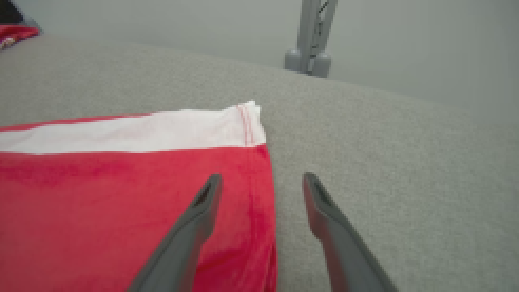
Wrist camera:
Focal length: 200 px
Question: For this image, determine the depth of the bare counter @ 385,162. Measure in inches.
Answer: 6.4 inches.

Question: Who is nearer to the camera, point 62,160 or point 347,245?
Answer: Point 347,245.

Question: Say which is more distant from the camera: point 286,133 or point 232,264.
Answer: Point 286,133.

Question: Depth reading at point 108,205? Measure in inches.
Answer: 5.3 inches.

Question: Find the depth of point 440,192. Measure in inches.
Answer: 5.9 inches.

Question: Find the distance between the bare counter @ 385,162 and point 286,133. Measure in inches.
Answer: 3.4 inches.

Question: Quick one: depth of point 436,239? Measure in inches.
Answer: 5.1 inches.

